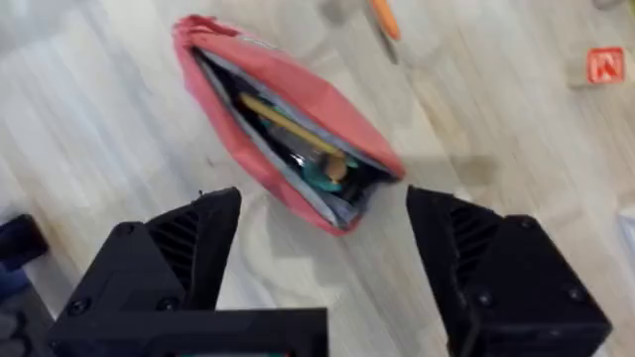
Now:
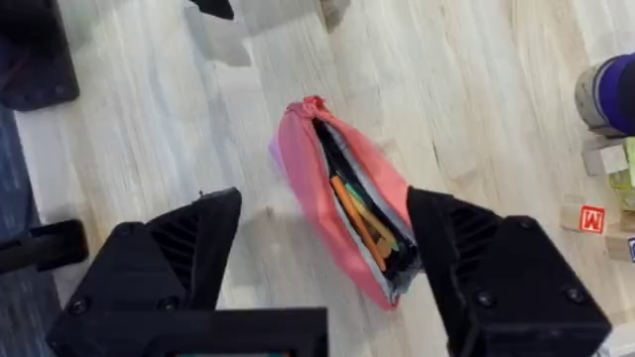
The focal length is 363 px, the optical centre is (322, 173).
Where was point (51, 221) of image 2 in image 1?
[5, 221]
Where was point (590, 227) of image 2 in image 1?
[604, 78]
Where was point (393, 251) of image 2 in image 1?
[349, 168]
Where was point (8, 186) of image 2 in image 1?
hidden
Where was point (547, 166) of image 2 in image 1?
[534, 15]
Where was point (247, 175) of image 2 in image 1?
[174, 126]
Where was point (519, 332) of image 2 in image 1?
on the gripper
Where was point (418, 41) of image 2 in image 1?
out of view
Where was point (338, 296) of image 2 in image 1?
[308, 233]
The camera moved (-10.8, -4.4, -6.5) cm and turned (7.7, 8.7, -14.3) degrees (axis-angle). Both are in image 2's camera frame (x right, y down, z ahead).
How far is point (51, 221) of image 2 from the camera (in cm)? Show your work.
In image 1: (5, 221)
Lens distortion: small
With the camera's turn undone = (5, 221) rotated by (-7.7, -8.7, 14.3) degrees = (-122, 180)
Shift in x = -122 - 51 = -173 px
Pixels from centre = -122 - 322 = -444 px
Depth = (focal length × move right - pixels from centre × move ahead) / shift = (363 × (-10.8) - (-444) × (-6.5)) / (-173) = (-3920.4 - 2886) / (-173) = -6806.4 / (-173) = 39.3 cm
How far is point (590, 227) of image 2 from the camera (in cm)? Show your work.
In image 1: (604, 78)
Lens distortion: small
With the camera's turn undone = (604, 78) rotated by (-7.7, -8.7, 14.3) degrees = (529, 193)
Shift in x = 529 - 590 = -61 px
Pixels from centre = 529 - 322 = 207 px
Depth = (focal length × move right - pixels from centre × move ahead) / shift = (363 × (-10.8) - 207 × (-6.5)) / (-61) = (-3920.4 - (-1345.5)) / (-61) = -2574.9 / (-61) = 42.2 cm
